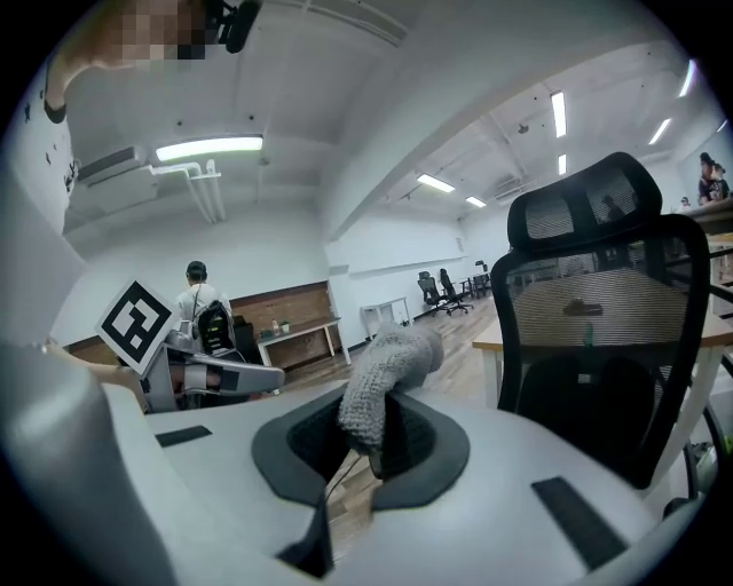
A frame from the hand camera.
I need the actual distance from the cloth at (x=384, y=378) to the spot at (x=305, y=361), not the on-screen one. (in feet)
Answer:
10 feet
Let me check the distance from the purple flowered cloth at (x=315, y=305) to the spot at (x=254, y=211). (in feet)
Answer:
I don't see any purple flowered cloth in this image.
